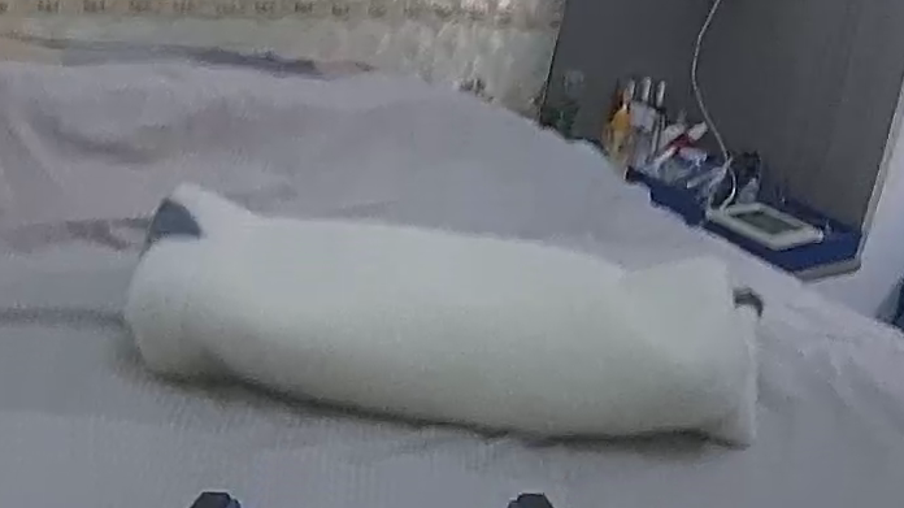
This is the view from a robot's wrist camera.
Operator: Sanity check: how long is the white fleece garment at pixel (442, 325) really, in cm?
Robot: Around 43.8 cm.
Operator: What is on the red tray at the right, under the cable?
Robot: The tray is blue, not red; it holds a pale device with a screen and assorted small items.
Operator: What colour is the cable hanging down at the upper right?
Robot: White
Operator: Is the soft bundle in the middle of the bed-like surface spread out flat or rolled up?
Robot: It is rolled up into a long bundle.
